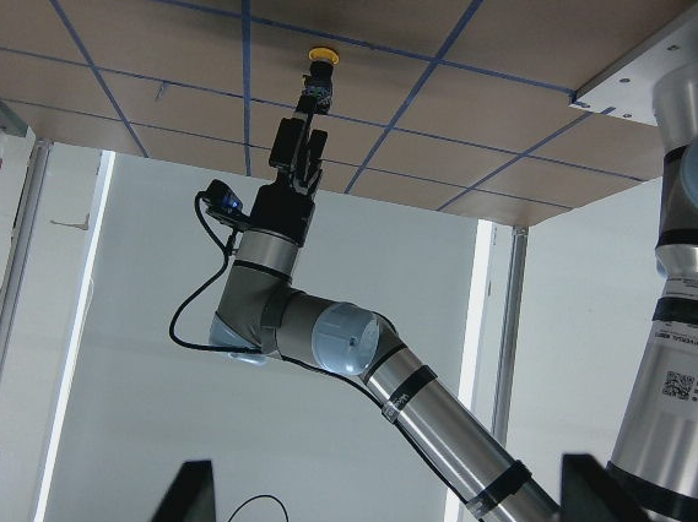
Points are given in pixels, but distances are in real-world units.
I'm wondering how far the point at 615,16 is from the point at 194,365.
7.3 ft
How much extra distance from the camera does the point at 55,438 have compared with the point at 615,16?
5.8 ft
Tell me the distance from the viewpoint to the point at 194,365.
8.0 ft
